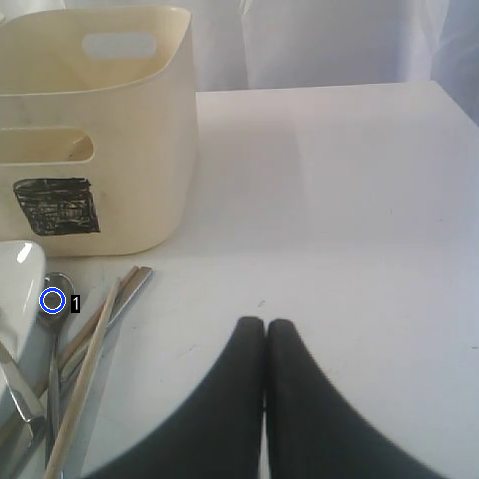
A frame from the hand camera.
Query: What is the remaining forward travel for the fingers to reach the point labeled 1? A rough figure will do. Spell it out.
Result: twenty-one centimetres
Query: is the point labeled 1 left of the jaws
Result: yep
